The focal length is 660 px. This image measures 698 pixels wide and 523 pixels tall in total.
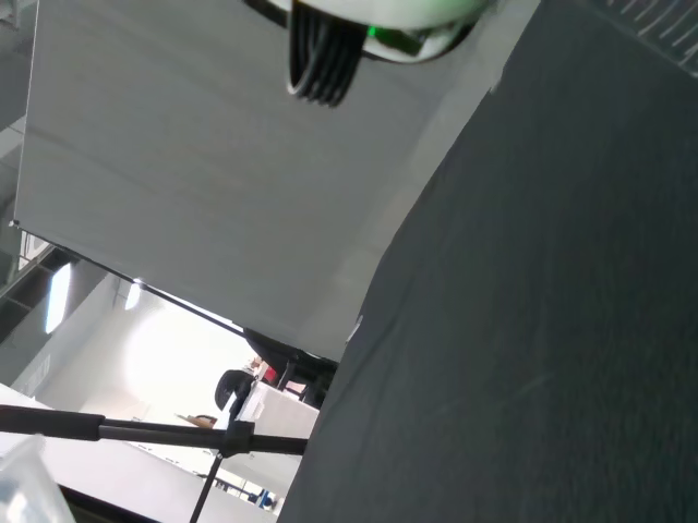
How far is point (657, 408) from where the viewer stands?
17.3cm

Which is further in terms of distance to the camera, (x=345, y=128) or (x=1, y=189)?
(x=1, y=189)

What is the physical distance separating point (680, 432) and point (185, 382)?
19.669 feet

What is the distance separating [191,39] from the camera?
155.2 centimetres

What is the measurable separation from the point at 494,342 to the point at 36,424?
651mm

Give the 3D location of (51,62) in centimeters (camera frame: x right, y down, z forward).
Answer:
(-74.5, -49.9, 167.2)

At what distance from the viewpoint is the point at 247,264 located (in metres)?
1.945

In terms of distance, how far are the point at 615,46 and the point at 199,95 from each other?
4.580 feet

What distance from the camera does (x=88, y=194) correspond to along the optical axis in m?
1.894

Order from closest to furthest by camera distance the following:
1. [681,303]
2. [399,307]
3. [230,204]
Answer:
[681,303]
[399,307]
[230,204]

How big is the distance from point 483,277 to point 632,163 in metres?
0.137

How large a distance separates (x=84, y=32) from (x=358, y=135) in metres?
0.694

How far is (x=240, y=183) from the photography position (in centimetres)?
177.4

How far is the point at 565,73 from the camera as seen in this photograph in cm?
45.4

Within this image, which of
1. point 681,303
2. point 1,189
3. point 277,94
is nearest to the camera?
point 681,303

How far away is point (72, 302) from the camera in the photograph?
5.871m

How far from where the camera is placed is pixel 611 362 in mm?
206

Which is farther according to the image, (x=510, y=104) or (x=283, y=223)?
(x=283, y=223)

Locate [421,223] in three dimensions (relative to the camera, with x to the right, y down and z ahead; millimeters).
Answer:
(79, -44, 751)

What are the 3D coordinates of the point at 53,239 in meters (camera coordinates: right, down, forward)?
(-0.892, -0.071, 2.013)

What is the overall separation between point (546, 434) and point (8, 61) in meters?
6.136

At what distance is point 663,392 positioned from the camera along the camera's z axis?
0.173 meters

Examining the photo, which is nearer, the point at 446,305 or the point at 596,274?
the point at 596,274
